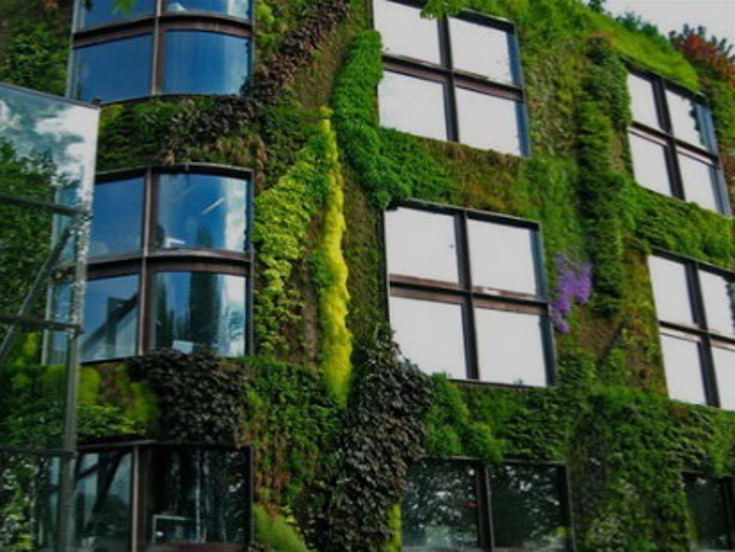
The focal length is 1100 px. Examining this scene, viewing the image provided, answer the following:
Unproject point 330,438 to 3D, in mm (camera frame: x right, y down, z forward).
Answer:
(-458, 1994, 13467)

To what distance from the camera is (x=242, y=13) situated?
15665mm

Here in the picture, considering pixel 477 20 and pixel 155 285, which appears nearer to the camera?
pixel 155 285

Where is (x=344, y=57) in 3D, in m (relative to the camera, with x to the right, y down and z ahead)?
(-0.34, -3.23, 16.28)

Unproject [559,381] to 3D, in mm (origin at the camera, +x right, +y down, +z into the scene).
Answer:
(2742, 1511, 15707)

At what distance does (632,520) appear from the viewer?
15.4 metres

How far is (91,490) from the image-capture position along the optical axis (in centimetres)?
1249

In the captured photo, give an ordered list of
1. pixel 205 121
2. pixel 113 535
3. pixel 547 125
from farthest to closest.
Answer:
pixel 547 125, pixel 205 121, pixel 113 535

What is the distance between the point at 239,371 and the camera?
42.8 feet

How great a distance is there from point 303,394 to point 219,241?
223 cm

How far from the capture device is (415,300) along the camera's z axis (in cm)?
1525

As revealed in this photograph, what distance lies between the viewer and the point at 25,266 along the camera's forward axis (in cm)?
829

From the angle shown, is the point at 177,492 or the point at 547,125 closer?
the point at 177,492

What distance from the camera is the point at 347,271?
47.9 feet

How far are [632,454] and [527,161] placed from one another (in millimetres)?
4703

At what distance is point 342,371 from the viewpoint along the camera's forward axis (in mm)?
13999

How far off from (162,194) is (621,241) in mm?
7413

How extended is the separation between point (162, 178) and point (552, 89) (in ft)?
23.8

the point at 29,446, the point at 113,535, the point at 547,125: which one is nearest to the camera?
the point at 29,446

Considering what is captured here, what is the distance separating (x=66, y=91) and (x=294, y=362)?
5099mm

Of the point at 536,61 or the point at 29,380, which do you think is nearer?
the point at 29,380

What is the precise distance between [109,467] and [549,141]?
29.2 feet

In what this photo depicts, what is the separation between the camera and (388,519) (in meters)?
13.4
